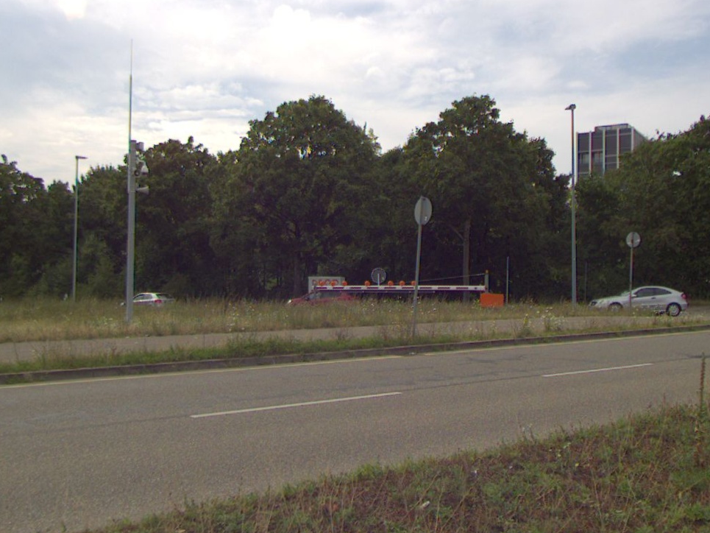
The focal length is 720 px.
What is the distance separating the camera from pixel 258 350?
13.0 m

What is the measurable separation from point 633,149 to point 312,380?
4258cm

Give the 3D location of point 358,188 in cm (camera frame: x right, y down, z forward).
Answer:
(15, -433, 4180)

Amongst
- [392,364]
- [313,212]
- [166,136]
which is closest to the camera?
[392,364]

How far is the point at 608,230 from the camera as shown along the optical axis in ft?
150

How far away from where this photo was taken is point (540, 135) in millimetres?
58293

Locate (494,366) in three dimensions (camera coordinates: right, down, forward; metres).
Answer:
(2.21, 1.53, 11.76)

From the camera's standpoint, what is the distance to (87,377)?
33.8ft

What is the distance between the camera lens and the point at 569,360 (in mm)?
12706

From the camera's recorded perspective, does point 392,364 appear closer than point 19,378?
No

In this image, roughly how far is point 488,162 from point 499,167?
478 centimetres

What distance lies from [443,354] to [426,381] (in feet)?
12.1

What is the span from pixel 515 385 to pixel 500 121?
110ft

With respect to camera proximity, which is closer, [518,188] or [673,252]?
[518,188]

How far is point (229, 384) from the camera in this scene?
9.78 m

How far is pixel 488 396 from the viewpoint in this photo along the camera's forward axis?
8642 mm

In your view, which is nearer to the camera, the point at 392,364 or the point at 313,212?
the point at 392,364

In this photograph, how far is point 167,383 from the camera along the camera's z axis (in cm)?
962

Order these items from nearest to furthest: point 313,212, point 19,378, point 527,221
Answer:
point 19,378 < point 313,212 < point 527,221

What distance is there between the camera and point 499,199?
151 feet

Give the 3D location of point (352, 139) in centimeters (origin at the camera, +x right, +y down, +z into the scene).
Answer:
(-22, -724, 4293)

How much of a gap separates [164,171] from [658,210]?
31674 millimetres

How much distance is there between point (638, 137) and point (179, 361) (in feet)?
140
